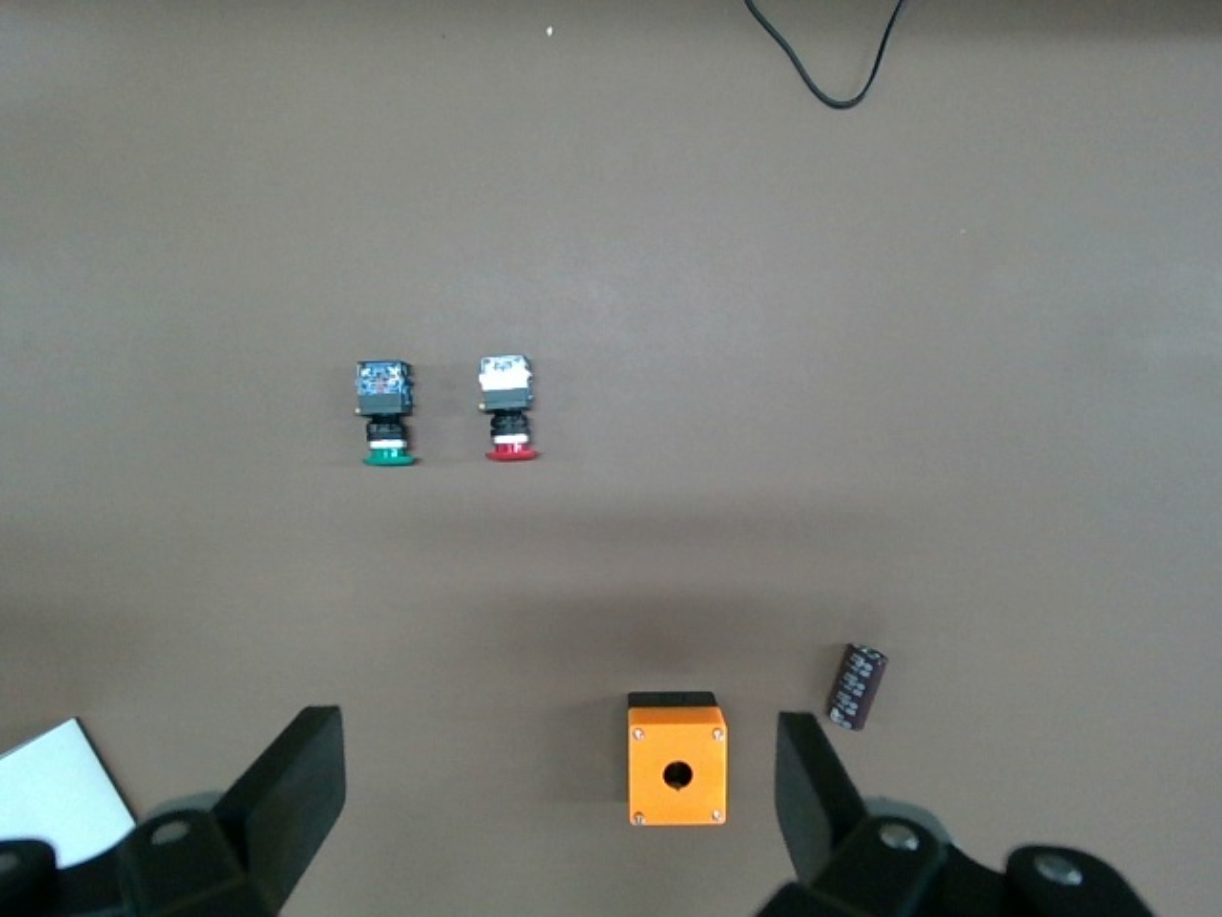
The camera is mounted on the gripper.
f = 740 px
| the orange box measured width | 7.3 cm |
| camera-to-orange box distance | 54.7 cm |
